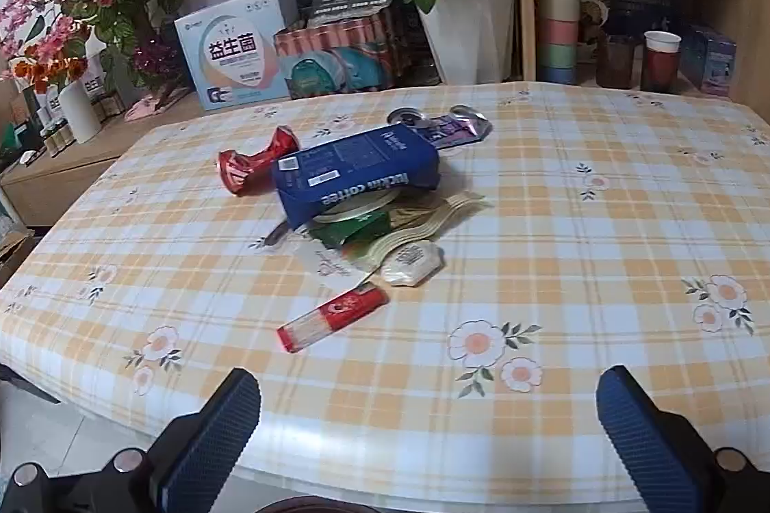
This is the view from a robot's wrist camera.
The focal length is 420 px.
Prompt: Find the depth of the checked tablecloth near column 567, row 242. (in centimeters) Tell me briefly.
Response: About 34.8 cm from the camera.

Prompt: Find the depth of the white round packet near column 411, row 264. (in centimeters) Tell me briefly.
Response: About 33.0 cm from the camera.

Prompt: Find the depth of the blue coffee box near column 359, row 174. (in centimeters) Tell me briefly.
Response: About 36.1 cm from the camera.

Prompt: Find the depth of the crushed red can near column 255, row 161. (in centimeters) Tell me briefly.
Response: About 44.0 cm from the camera.

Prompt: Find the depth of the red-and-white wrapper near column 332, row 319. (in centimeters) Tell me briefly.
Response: About 30.4 cm from the camera.

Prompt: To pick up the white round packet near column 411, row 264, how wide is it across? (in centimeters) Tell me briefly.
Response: My estimate is 3.4 cm.

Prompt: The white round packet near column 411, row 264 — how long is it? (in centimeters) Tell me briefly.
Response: 5.2 cm or so.

